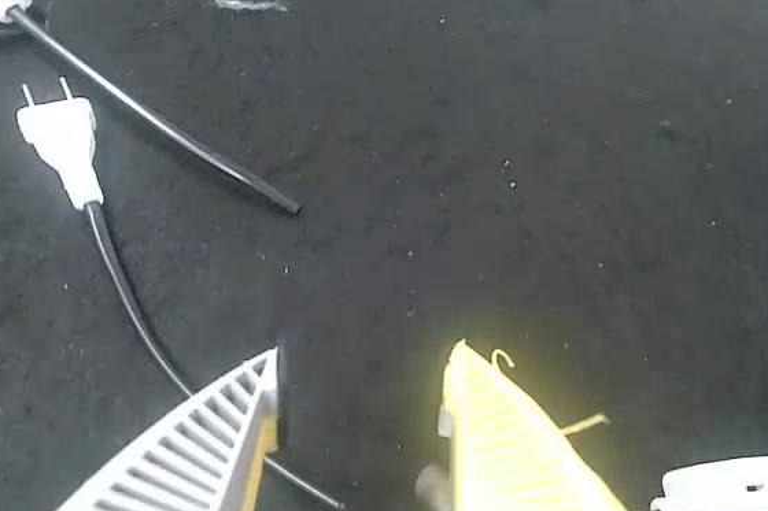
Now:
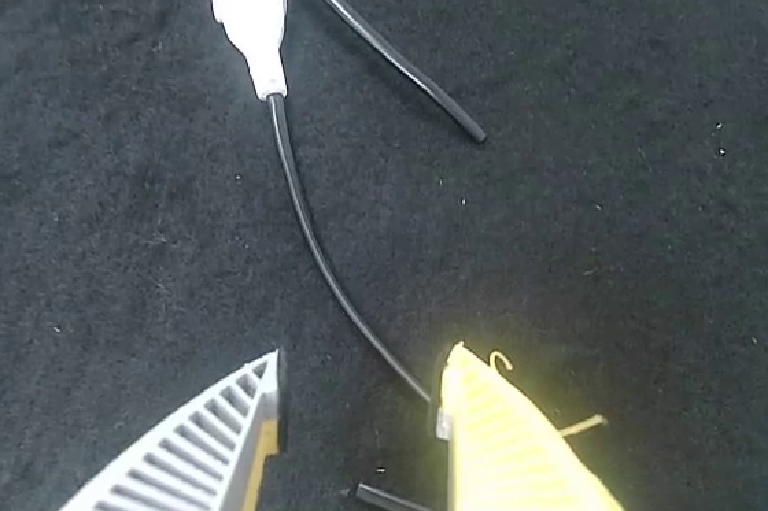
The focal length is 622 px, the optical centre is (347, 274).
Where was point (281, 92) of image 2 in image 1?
[98, 200]
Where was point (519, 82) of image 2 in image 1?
[325, 154]
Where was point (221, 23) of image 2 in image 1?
[32, 145]
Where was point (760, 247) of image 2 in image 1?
[557, 263]
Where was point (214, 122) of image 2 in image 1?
[35, 239]
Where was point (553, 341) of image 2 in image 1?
[386, 384]
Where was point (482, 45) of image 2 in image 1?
[287, 127]
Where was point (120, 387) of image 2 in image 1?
out of view
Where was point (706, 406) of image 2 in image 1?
hidden
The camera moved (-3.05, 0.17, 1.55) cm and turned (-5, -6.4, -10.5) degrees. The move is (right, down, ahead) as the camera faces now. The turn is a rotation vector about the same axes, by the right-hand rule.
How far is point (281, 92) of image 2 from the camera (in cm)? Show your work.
In image 1: (98, 200)
Lens distortion: small
With the camera's turn undone = (98, 200) rotated by (5, 6.4, 10.5) degrees = (194, 111)
Shift in x = 194 − 281 = -87 px
Pixels from centre = 194 − 347 = -153 px
Depth = (focal length × move right − pixels from centre × move ahead) / shift = (622 × (-3.05) − (-153) × 1.55) / (-87) = (-1897.1 − (-237.15)) / (-87) = -1659.95 / (-87) = 19.1 cm
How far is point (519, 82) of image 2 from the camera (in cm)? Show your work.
In image 1: (325, 154)
Lens distortion: small
With the camera's turn undone = (325, 154) rotated by (5, 6.4, 10.5) degrees = (422, 101)
Shift in x = 422 − 519 = -97 px
Pixels from centre = 422 − 347 = 75 px
Depth = (focal length × move right − pixels from centre × move ahead) / shift = (622 × (-3.05) − 75 × 1.55) / (-97) = (-1897.1 − 116.25) / (-97) = -2013.35 / (-97) = 20.8 cm
